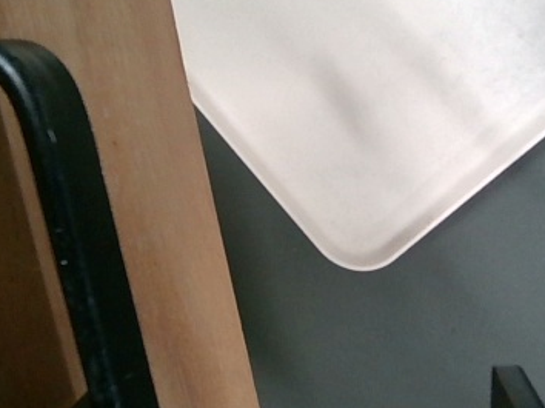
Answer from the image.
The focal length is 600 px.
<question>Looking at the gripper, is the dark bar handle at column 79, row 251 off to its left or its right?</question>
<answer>Left</answer>
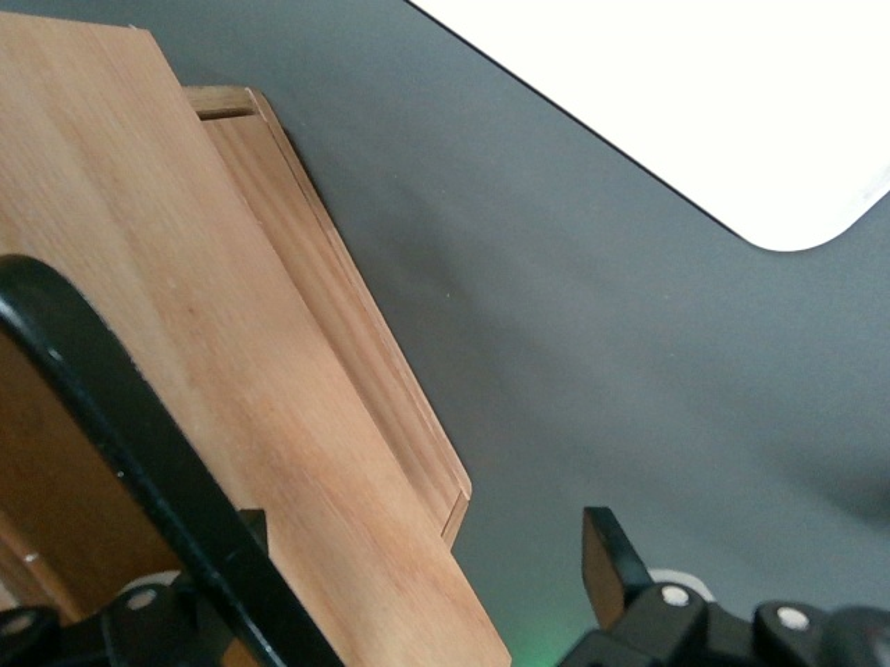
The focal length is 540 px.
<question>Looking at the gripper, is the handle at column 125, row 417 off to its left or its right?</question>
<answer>Left</answer>
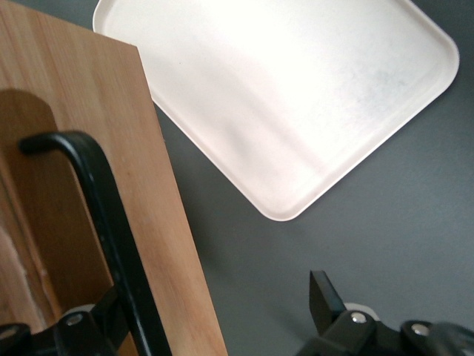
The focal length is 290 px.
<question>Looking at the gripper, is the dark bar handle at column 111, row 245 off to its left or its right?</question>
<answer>Left</answer>
